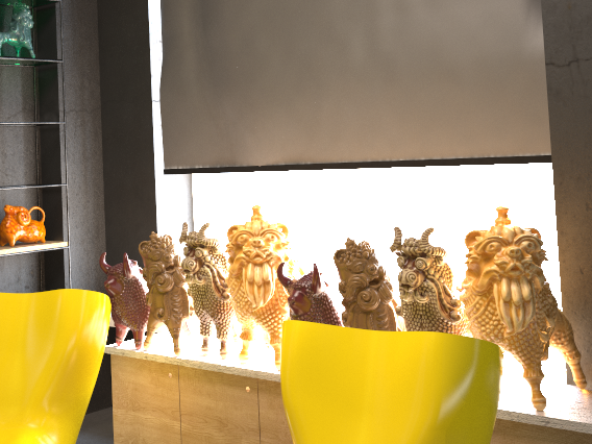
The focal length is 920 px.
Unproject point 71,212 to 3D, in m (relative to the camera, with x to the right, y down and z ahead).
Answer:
(-1.25, -0.05, 5.10)

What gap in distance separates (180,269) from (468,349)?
1.87 meters

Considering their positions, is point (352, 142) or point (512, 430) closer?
point (512, 430)

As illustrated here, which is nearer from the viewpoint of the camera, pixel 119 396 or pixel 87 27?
pixel 119 396

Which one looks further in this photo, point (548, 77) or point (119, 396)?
point (119, 396)

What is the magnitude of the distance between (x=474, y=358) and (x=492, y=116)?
1.48 m

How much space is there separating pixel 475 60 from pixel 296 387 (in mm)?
1678

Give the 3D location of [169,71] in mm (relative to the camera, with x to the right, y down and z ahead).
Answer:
(-678, -803, 4865)

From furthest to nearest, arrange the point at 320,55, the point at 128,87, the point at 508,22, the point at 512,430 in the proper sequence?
the point at 128,87
the point at 320,55
the point at 508,22
the point at 512,430

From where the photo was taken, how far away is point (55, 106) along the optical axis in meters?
5.03

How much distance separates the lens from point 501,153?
3729 millimetres

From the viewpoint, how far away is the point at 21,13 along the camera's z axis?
4810mm

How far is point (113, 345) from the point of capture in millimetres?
4365

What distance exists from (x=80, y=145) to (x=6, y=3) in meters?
0.89

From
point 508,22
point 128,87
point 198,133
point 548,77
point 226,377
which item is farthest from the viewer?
point 128,87

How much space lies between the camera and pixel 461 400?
8.19 ft

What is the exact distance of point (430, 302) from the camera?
3.29m

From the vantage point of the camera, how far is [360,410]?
8.76ft

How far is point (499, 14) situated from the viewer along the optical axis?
367cm

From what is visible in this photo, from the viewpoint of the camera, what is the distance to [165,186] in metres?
5.05

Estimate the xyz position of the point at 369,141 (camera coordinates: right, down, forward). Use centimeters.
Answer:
(33, -36, 411)

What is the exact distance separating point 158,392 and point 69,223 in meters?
1.24

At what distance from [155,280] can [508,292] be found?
1675 millimetres
